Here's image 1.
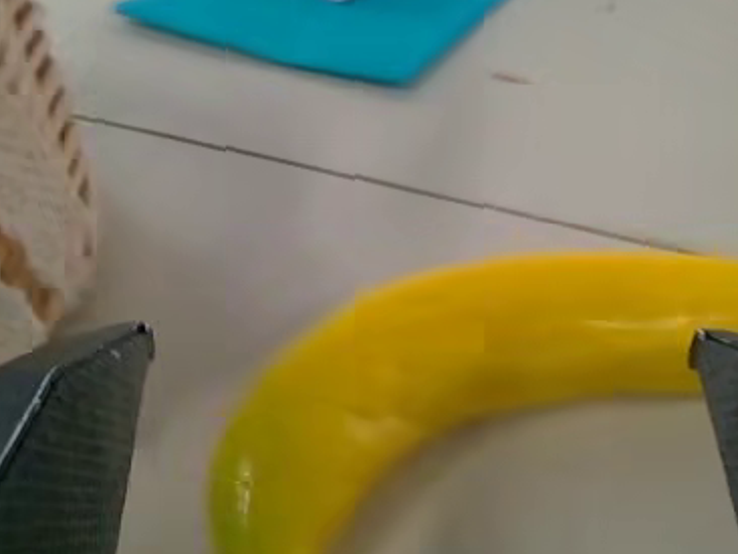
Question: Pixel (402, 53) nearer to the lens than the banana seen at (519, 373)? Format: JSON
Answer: {"value": false}

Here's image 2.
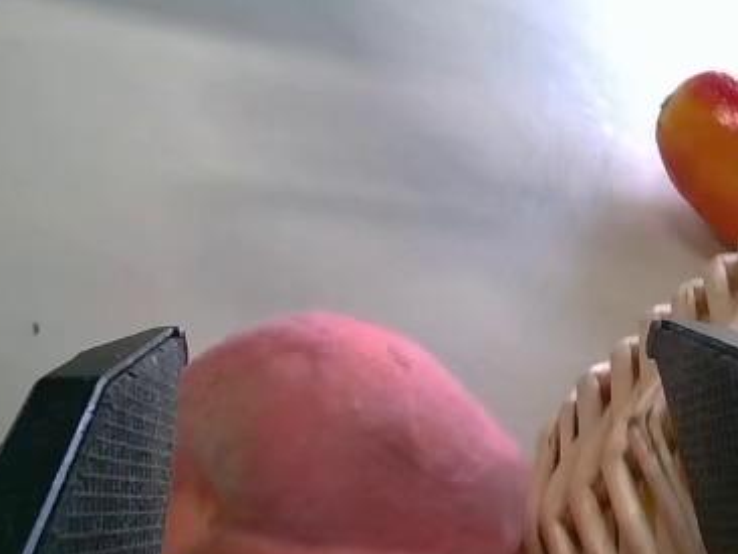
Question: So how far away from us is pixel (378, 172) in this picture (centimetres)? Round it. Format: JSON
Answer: {"value_cm": 26}

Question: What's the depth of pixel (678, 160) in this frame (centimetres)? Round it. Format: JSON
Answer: {"value_cm": 28}

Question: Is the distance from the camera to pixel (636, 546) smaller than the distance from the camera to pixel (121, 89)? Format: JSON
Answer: {"value": true}

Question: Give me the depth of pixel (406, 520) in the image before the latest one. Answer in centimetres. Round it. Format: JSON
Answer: {"value_cm": 16}

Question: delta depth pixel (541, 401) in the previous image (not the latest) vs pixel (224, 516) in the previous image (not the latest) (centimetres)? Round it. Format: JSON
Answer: {"value_cm": 3}

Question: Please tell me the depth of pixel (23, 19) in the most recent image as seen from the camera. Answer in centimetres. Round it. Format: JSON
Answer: {"value_cm": 27}

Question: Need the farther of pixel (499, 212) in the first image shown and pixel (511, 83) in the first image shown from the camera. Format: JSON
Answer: {"value": "pixel (511, 83) in the first image shown"}

